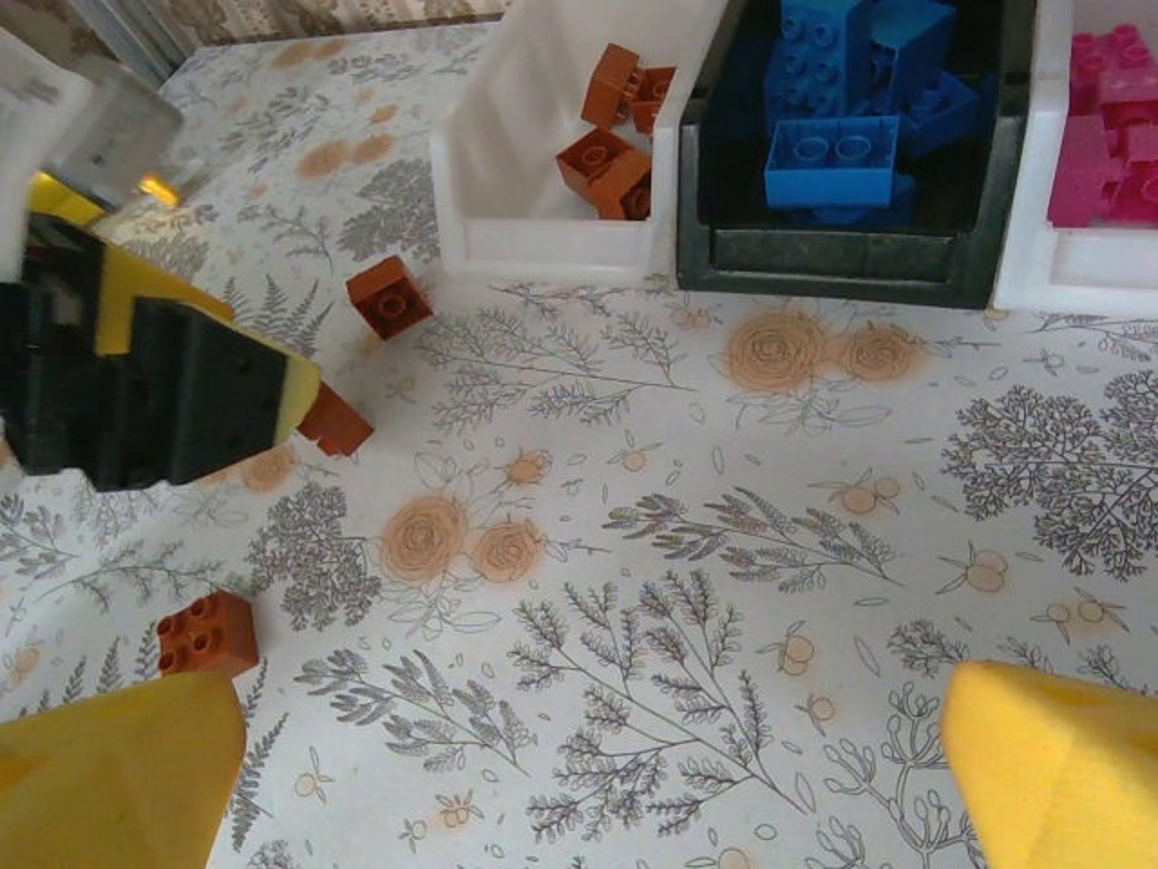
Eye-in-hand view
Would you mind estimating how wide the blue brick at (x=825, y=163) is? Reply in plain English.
Just about 4.8 cm.
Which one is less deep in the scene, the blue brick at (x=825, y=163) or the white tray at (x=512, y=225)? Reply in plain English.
The blue brick is nearer the lens.
